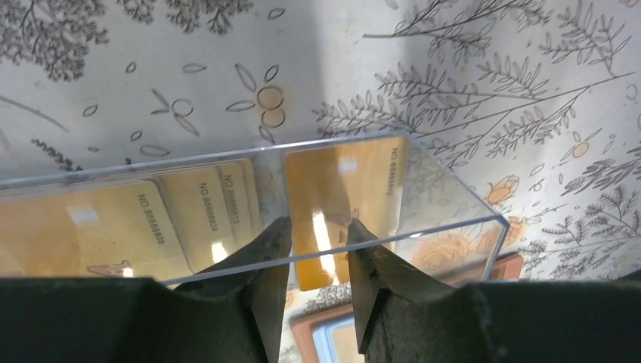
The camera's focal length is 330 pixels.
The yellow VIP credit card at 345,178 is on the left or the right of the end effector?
right
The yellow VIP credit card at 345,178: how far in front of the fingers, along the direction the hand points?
about 1.5 centimeters
